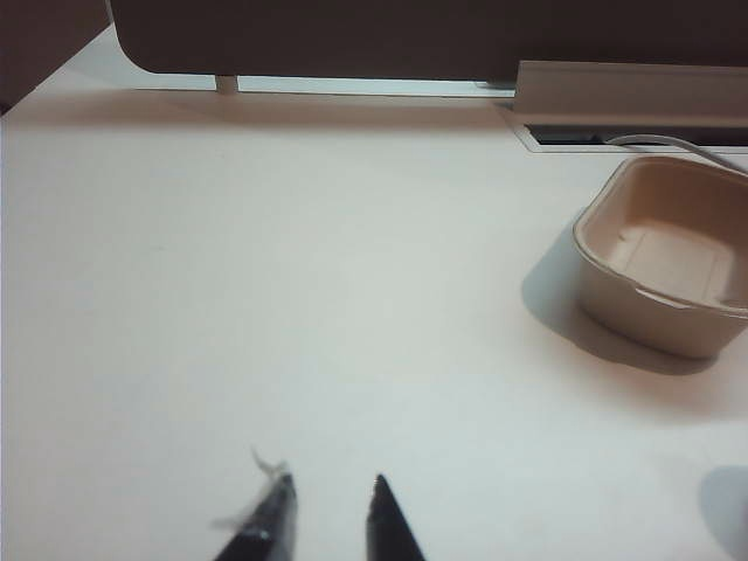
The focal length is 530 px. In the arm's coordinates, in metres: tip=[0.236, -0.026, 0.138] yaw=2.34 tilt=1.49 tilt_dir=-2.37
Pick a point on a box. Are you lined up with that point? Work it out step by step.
Box: at (669, 260)
Going straight down, the gripper lands: below the image
Offset right in the image ≈ 0.208 m
Offset up in the image ≈ 0.264 m
Image right, in the arm's axes = (cos(yaw), sin(yaw)) = (cos(2.34), sin(2.34)) = (-0.696, 0.718)
Image up, in the arm's axes = (-sin(yaw), cos(yaw)) = (-0.718, -0.696)
Move = offset right × image right + offset up × image up = 0.208 × (-0.696, 0.718) + 0.264 × (-0.718, -0.696) = (-0.334, -0.034) m
Target = tip + move = (0.236, -0.026) + (-0.334, -0.034) = (-0.098, -0.060) m
Distance to move = √((-0.334)² + (-0.034)²) = 0.336 m
Lined up (within 0.02 m)? 0.336 ≥ 0.02, so no
